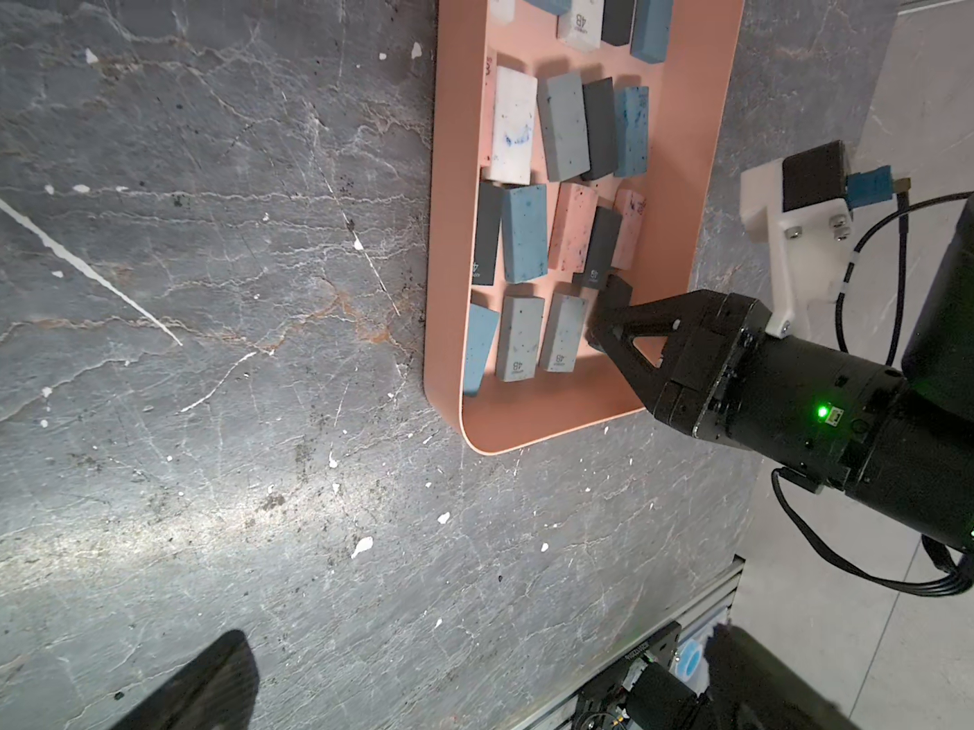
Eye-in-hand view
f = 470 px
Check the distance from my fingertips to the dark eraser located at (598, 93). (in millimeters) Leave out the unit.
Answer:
252
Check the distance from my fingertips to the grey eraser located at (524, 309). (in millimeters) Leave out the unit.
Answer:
185
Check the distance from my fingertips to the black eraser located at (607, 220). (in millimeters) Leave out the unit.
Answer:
242
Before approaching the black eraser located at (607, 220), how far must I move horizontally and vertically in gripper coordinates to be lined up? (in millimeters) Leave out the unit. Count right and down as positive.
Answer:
73, -52
